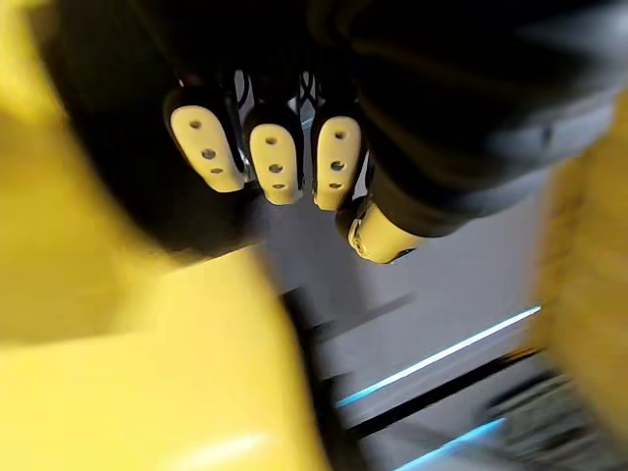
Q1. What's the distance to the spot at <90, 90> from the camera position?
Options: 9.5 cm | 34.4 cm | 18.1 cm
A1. 9.5 cm

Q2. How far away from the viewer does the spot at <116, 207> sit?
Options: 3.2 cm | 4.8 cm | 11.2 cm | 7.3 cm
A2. 11.2 cm

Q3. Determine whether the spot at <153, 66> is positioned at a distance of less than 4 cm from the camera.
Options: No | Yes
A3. No

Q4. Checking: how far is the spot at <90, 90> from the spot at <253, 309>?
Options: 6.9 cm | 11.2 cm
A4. 11.2 cm

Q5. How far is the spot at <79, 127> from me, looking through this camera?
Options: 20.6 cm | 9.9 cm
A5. 9.9 cm

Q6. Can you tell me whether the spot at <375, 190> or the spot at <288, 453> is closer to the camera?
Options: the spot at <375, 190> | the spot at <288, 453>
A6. the spot at <375, 190>

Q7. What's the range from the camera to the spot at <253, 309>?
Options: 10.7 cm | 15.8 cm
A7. 15.8 cm

